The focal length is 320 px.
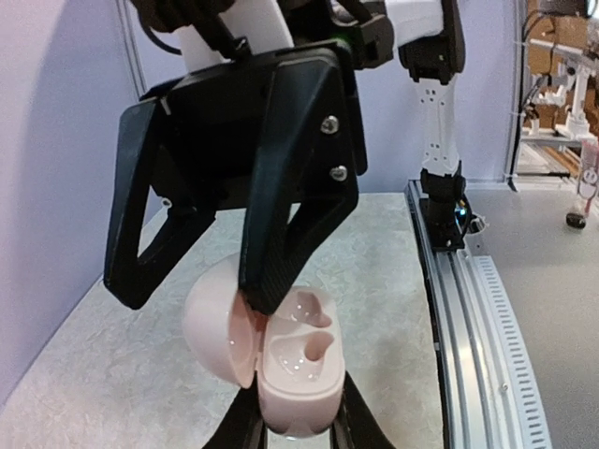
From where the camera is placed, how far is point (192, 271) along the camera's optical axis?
633 mm

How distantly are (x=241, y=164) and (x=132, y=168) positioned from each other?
53 mm

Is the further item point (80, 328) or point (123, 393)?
point (80, 328)

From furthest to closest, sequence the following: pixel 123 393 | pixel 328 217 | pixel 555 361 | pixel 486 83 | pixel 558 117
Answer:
pixel 558 117, pixel 486 83, pixel 123 393, pixel 555 361, pixel 328 217

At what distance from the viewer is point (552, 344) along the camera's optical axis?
0.34 meters

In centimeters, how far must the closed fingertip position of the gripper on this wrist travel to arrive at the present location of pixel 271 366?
3.2

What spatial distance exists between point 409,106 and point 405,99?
2.0 centimetres

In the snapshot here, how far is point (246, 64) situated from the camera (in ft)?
0.38

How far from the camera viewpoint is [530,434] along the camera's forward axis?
0.25m

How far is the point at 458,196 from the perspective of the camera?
0.57 meters

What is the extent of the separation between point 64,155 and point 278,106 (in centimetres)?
71.1

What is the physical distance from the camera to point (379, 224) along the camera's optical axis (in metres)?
0.69

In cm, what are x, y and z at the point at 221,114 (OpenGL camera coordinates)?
(-3.1, 4.3, -12.3)

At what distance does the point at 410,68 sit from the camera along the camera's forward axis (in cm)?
42.3

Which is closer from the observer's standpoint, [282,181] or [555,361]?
[282,181]

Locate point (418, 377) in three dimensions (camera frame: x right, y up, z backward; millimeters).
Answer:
(162, -209, -367)

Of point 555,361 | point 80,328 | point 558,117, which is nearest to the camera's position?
point 555,361

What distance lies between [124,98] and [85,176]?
26.7 cm

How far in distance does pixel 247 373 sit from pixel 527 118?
4.537ft

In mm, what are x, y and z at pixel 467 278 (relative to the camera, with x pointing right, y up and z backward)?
(299, -102, -499)

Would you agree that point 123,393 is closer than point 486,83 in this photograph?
Yes

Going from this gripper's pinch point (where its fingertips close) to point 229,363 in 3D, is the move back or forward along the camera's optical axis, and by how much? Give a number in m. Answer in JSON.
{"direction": "back", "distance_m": 0.027}

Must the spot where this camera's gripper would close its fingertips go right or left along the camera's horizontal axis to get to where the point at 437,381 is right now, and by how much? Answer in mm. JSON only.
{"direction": "right", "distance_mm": 184}

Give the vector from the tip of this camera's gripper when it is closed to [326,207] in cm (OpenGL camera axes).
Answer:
(1.1, 5.8, -2.9)

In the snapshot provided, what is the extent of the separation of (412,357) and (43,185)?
0.75 meters

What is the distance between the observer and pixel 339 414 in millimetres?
74

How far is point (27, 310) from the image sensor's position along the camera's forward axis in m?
0.46
